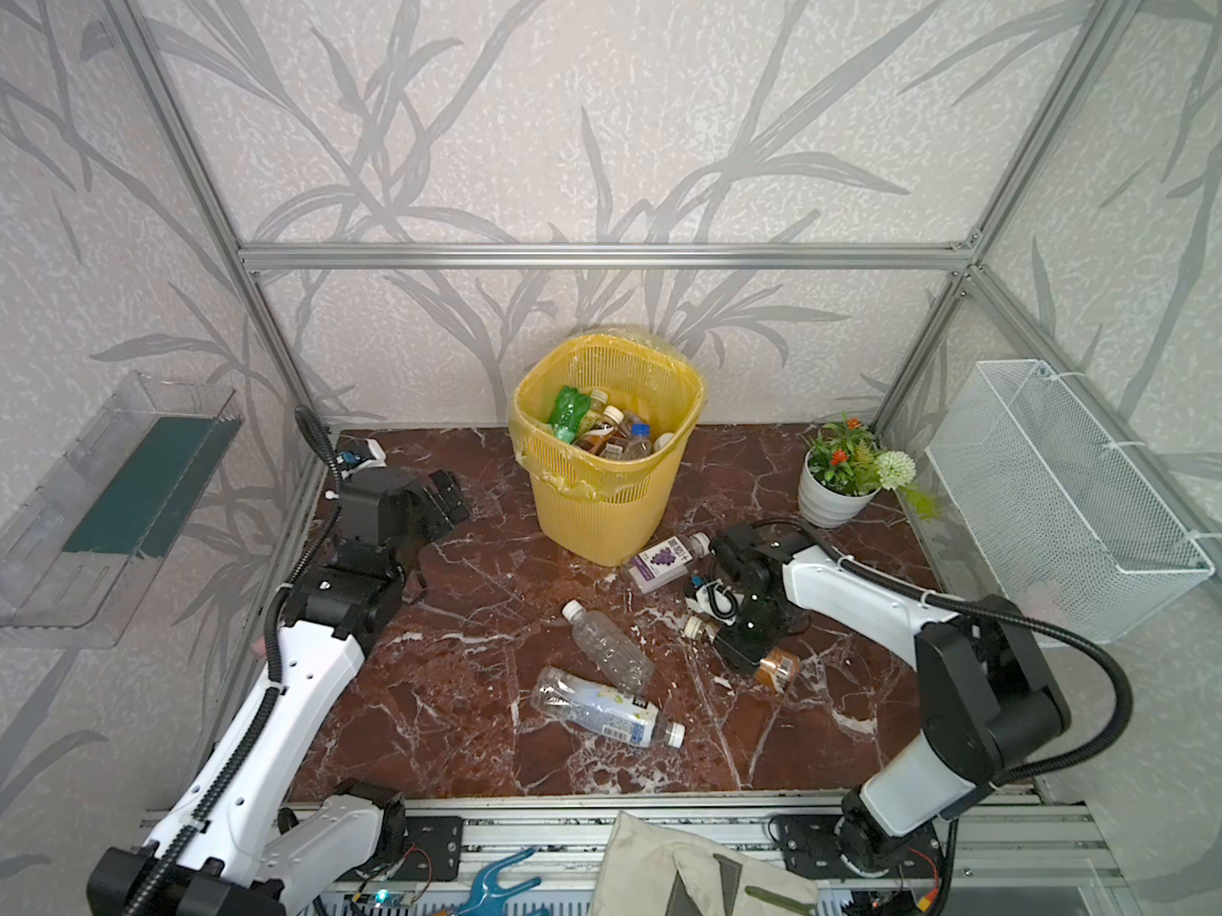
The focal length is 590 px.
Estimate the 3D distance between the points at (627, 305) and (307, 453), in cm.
73.3
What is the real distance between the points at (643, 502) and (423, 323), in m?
0.536
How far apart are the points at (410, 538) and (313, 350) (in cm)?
65.6
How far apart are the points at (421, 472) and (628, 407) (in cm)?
43.3
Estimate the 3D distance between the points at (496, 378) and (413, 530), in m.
0.592
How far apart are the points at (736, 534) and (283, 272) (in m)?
0.855
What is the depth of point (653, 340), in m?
0.944
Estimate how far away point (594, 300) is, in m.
1.054
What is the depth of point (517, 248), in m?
0.959
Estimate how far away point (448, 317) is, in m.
1.072
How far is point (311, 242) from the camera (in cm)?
95.5
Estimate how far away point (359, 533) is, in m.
0.544
